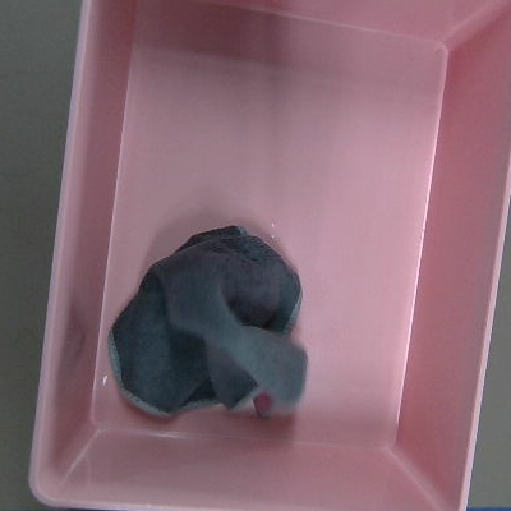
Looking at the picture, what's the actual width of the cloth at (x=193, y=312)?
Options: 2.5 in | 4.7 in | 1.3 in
4.7 in

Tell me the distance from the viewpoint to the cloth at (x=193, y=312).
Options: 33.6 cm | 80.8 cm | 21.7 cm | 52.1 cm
33.6 cm

